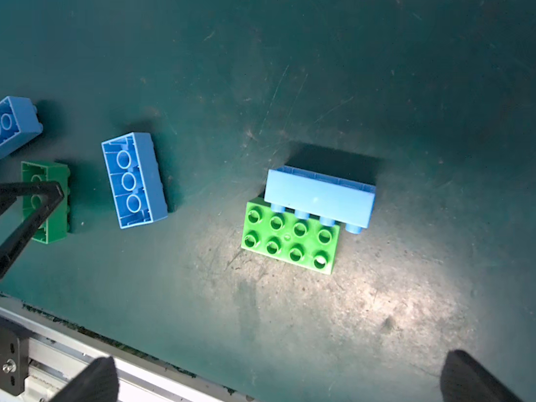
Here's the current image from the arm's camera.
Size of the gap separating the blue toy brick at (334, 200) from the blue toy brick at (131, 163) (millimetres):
88
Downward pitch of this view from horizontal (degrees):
70
